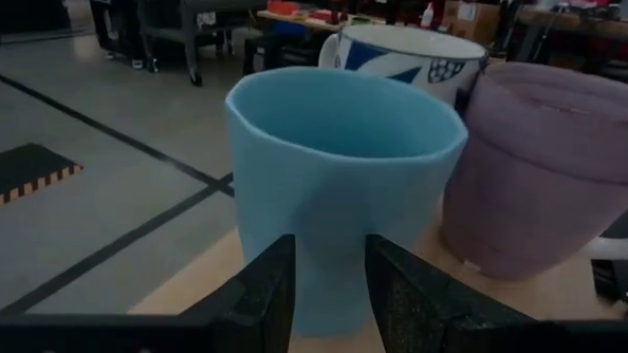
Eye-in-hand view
Input: If a horizontal line sweeps down the photo from its top edge, which would it touch first, the patterned mug at (392,52) or the lilac mug at (542,186)?
[a] the lilac mug [b] the patterned mug
Output: b
Input: Sweeping a vertical line from the image's left edge toward its right, would it reach the lilac mug at (542,186) before the patterned mug at (392,52)?
[a] yes [b] no
Output: b
Input: Sweeping your eyes left to right across the picture, which one do you see second, the lilac mug at (542,186) or the patterned mug at (392,52)?
[a] the patterned mug [b] the lilac mug
Output: b
